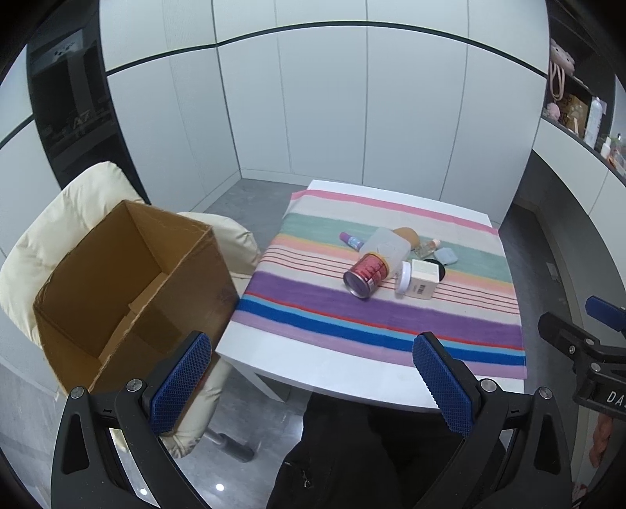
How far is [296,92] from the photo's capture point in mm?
1062

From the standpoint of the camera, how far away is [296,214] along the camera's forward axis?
571 mm

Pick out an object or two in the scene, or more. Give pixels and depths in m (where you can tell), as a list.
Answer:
- cream chair (51, 231)
- translucent container (385, 246): 0.436 m
- open cardboard box (129, 282): 0.424 m
- cream carton (424, 280): 0.365 m
- striped cloth (375, 313): 0.387 m
- red can (366, 274): 0.378 m

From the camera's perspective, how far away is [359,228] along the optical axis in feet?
1.743

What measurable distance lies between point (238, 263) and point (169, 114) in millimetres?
1044

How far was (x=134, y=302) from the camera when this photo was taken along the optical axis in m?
0.440

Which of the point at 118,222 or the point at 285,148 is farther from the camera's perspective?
the point at 285,148

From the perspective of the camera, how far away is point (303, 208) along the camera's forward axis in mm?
587

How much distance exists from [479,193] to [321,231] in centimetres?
109.8

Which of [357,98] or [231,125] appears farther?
[231,125]

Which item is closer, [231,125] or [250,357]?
[250,357]

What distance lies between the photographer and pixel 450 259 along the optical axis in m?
0.444

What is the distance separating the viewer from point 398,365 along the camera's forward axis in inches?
12.75

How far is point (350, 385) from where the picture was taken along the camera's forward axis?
0.311 metres

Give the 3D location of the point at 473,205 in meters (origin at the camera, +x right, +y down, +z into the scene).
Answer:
(0.929, -0.338, 1.120)

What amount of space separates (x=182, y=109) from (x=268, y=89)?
495 mm

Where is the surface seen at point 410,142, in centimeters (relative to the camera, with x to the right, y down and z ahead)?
(50.8, -62.4, 104.5)

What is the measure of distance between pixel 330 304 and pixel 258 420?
20.99 inches
